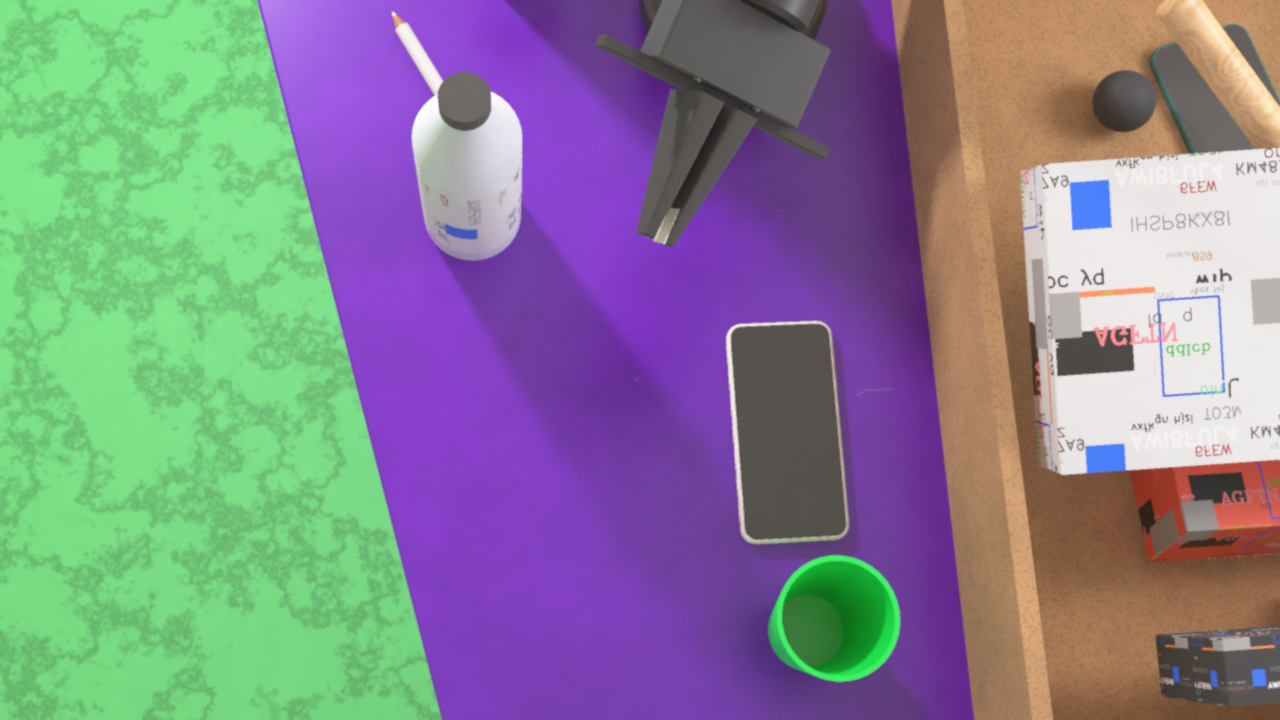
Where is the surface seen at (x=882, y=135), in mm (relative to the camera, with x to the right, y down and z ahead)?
(169, -157, 1143)

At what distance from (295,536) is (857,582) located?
3.401 feet

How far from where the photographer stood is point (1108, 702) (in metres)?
1.060

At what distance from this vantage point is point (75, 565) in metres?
1.859

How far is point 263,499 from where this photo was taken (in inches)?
74.49

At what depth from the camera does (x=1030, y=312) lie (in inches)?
39.47

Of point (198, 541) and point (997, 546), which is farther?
point (198, 541)

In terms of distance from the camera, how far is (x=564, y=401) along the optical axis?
42.60 inches

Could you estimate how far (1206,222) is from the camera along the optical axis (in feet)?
3.130

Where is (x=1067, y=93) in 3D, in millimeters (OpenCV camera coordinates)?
(302, -188, 1158)

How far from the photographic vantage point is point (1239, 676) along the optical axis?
3.045 feet

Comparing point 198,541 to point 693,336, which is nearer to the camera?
point 693,336

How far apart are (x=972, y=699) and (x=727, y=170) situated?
1.274 ft

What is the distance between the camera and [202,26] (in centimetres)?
202.1

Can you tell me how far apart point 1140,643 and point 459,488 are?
0.456 metres

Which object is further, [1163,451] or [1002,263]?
[1002,263]

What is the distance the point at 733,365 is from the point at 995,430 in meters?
0.190
